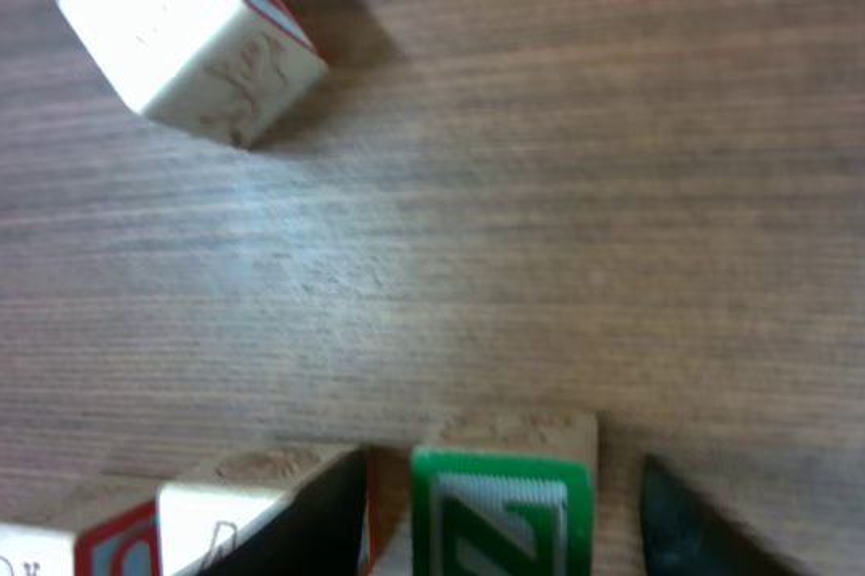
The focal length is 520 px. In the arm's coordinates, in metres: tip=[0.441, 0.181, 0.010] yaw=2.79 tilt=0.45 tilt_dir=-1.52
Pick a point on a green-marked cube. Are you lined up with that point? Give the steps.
Green-marked cube: at (505, 464)
Where the gripper would land: (501, 477)
Error right in the image ≈ 0.004 m
Error up in the image ≈ 0.008 m
Image right, in the arm's axes = (cos(yaw), sin(yaw)) = (cos(2.79), sin(2.79)) = (-0.939, 0.344)
Image up, in the arm's axes = (-sin(yaw), cos(yaw)) = (-0.344, -0.939)
Move = error right × image right + error up × image up = 0.004 × (-0.939, 0.344) + 0.008 × (-0.344, -0.939) = (-0.007, -0.006) m
Target = tip + move = (0.441, 0.181) + (-0.007, -0.006) = (0.434, 0.175) m
Length of the move = √((-0.007)² + (-0.006)²) = 0.009 m
Lined up (within 0.02 m)? 0.009 < 0.02, so yes
